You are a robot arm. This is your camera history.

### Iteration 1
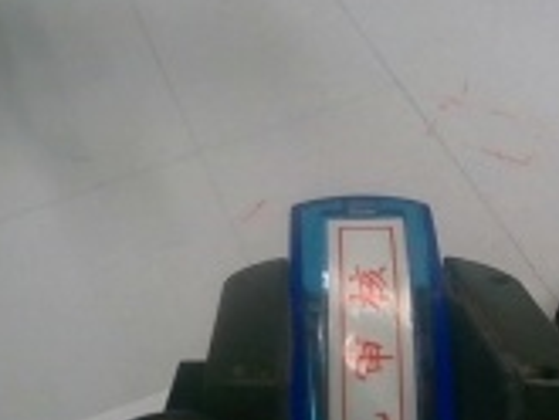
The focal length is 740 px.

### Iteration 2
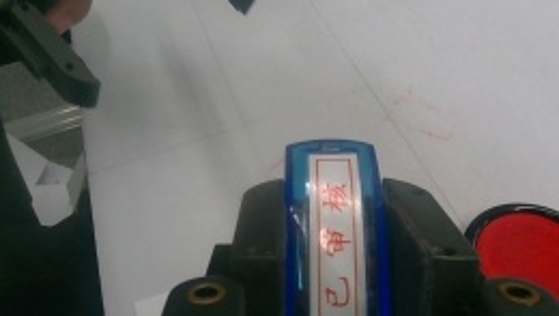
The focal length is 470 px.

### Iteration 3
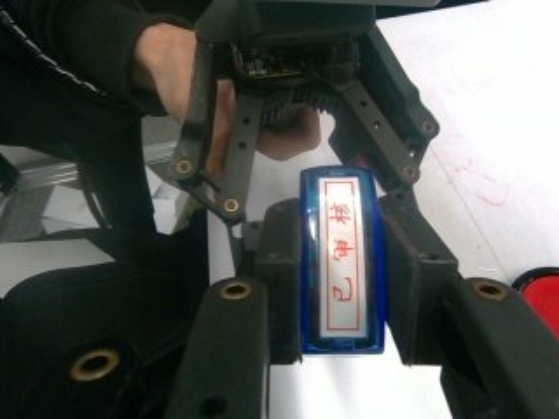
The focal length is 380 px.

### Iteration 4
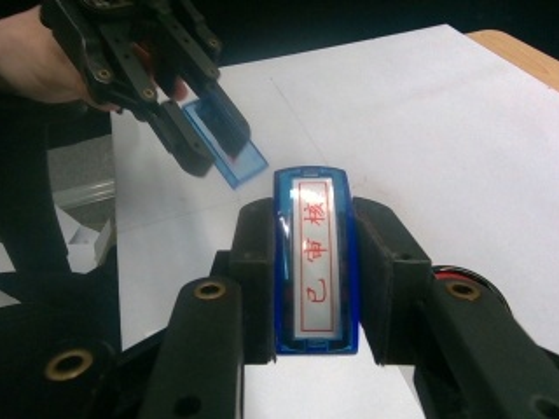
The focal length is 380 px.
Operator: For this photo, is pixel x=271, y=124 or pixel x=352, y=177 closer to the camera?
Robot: Pixel x=352, y=177.
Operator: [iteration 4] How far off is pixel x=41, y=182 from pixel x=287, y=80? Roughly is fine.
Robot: 12in.
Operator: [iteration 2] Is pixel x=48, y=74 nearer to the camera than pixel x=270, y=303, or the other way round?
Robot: Pixel x=270, y=303.
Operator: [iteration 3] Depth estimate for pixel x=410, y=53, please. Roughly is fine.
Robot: 16in.
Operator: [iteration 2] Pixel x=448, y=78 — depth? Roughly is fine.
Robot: 13in.
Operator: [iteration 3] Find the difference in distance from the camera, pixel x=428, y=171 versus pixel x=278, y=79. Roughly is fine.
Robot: 6in.
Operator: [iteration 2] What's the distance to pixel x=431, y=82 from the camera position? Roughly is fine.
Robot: 13in.
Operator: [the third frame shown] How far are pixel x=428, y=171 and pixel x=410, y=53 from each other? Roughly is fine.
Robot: 7in.
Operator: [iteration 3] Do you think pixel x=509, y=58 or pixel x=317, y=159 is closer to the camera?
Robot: Pixel x=317, y=159.
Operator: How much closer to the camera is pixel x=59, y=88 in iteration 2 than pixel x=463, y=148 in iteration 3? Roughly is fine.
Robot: 5in.
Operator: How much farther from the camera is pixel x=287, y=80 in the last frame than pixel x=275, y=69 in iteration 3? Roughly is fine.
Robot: 12in.
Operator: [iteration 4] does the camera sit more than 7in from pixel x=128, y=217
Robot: Yep.
